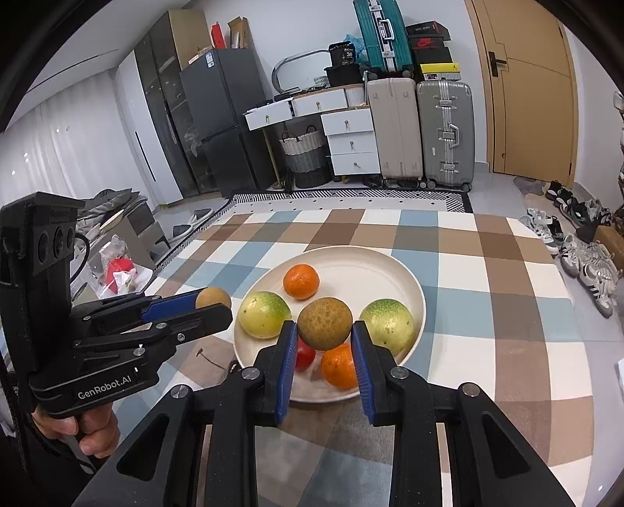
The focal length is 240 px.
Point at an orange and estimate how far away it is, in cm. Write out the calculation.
Location: (302, 279)
Edges: (285, 292), (316, 271)
Apparent size = sqrt((316 - 285)**2 + (292 - 271)**2) = 37 px
Actual size ~ 4.5 cm
Depth = focal length * actual size / apparent size = 240 * 4.5 / 37 = 29.2 cm
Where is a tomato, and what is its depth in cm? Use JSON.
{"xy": [306, 354], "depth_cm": 22.3}
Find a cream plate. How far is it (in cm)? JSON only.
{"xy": [358, 275], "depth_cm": 31.8}
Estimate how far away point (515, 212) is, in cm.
131.1
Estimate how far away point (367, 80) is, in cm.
130.7
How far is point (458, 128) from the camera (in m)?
1.269
